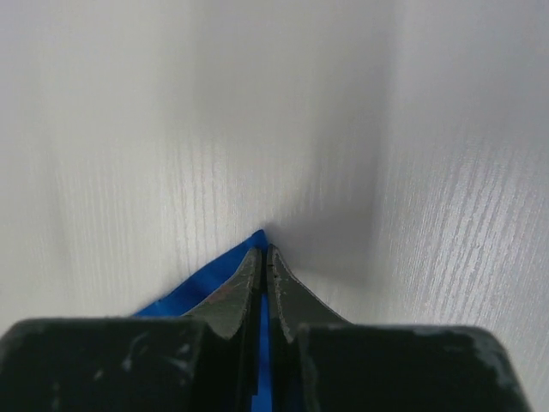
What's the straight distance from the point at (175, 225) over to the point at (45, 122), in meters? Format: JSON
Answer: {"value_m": 0.088}
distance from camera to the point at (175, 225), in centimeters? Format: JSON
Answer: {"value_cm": 16.2}
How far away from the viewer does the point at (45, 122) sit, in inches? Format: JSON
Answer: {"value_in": 6.7}
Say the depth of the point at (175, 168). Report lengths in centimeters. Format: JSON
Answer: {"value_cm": 15.4}
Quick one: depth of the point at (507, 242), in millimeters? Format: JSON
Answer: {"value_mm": 119}
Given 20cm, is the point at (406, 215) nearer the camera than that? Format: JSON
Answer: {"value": true}
